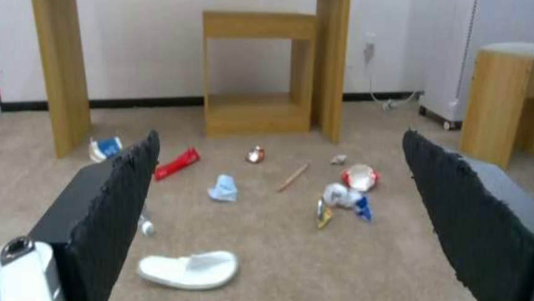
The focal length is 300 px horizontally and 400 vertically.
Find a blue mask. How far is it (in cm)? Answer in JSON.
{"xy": [223, 188], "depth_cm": 108.5}
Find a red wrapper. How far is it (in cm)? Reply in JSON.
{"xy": [176, 163], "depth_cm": 125.6}
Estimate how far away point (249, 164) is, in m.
1.333
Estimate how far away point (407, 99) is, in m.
2.252
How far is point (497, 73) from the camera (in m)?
1.361
